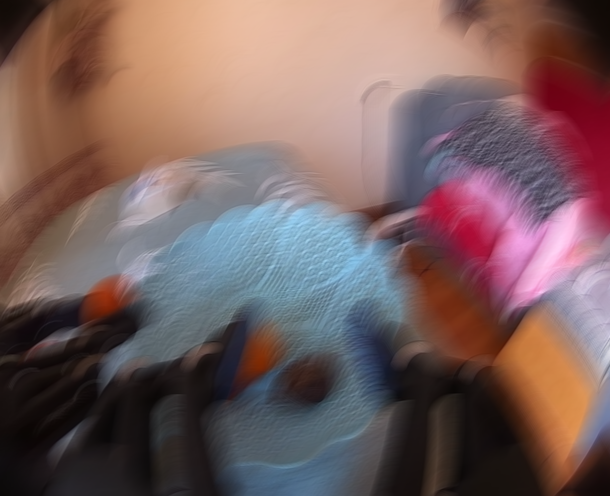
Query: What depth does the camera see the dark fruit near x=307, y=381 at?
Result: 12.6 cm
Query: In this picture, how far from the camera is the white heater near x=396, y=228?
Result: 122.8 cm
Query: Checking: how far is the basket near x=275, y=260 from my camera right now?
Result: 22.9 cm
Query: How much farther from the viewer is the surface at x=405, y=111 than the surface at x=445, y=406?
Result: 102.2 cm
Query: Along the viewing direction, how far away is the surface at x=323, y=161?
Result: 126.1 cm
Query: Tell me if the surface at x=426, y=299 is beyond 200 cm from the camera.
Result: No
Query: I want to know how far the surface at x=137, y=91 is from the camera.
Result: 71.0 cm
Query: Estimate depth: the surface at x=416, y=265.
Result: 124.3 cm
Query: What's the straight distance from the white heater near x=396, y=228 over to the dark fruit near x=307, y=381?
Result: 123.7 cm
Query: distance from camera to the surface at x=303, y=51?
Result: 86.1 cm
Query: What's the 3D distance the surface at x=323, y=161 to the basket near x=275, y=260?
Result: 116.3 cm
